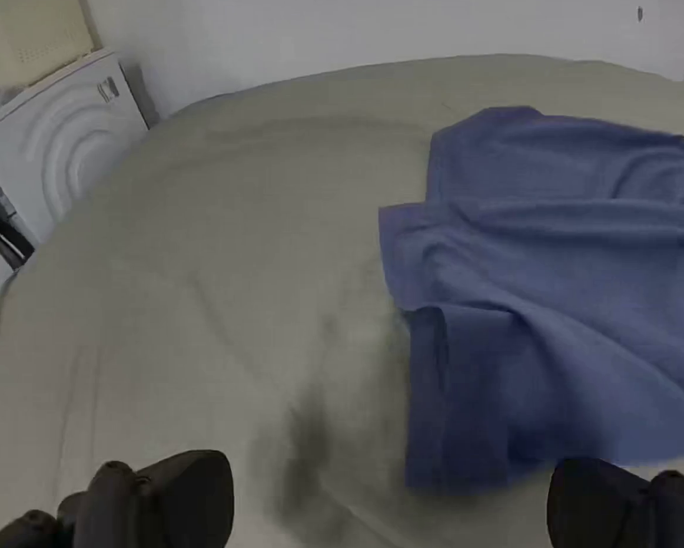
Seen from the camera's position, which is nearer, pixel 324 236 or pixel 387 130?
pixel 324 236

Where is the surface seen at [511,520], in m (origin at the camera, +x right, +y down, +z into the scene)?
(0.062, 0.093, 0.091)

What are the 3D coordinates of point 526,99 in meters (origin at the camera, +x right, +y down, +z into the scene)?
(0.238, -0.245, 0.370)

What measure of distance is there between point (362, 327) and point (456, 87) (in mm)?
460

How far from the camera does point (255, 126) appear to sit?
49.0 cm

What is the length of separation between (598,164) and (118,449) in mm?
390

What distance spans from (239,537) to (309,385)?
80 millimetres

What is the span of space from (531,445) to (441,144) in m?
0.247

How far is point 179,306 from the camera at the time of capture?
0.224 meters

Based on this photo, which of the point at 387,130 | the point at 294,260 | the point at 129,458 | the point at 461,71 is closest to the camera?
the point at 129,458

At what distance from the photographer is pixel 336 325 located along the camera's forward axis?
175mm

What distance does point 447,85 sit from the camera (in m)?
0.469

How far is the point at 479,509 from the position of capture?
0.323 feet

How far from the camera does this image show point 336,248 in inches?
8.57

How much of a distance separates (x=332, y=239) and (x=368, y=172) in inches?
3.42

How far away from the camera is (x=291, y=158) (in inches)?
13.61

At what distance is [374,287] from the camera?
0.608ft

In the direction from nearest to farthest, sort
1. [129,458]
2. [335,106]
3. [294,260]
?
[129,458], [294,260], [335,106]

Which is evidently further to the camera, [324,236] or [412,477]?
[324,236]

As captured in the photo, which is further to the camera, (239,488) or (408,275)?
(408,275)

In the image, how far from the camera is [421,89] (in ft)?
1.544

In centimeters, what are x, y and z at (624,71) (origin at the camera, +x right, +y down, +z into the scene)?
(69.4, -56.4, 55.0)

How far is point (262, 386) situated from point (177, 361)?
69mm
